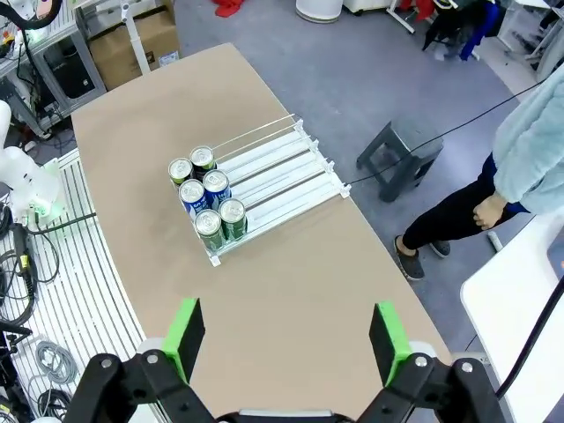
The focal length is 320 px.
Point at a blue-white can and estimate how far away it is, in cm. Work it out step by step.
Location: (216, 182)
Edge pixels: (206, 192), (229, 186)
Size in pixels = √((229 − 206)² + (192 − 186)²) = 24 px
Physical size ≈ 4.8 cm
Depth = focal length × physical size / size in pixels = 320 × 4.8 / 24 = 64.0 cm
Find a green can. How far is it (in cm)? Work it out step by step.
Location: (232, 209)
Edge pixels: (222, 221), (245, 216)
Size in pixels = √((245 − 222)² + (221 − 216)²) = 24 px
Physical size ≈ 4.6 cm
Depth = focal length × physical size / size in pixels = 320 × 4.6 / 24 = 61.3 cm
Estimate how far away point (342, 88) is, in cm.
211.1
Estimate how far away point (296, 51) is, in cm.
220.4
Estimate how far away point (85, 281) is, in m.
0.79
